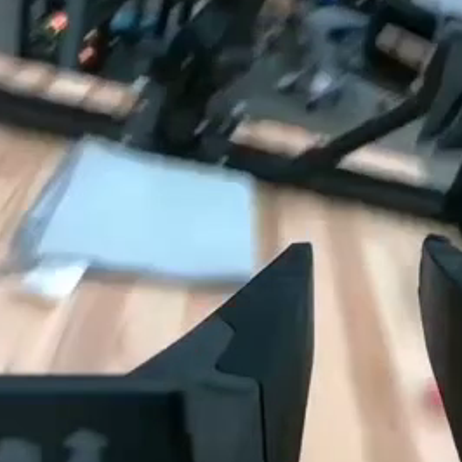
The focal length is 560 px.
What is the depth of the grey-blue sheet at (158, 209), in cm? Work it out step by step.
True size ≈ 21.0 cm
Endpoints: (38, 200), (256, 217)
Apparent size = sqrt((256 - 38)^2 + (217 - 200)^2) = 219 px
Distance = focal length * true size / apparent size = 560 * 21.0 / 219 = 53.7 cm
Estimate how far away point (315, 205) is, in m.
0.685
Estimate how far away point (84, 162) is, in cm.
58.5
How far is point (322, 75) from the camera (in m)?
3.527
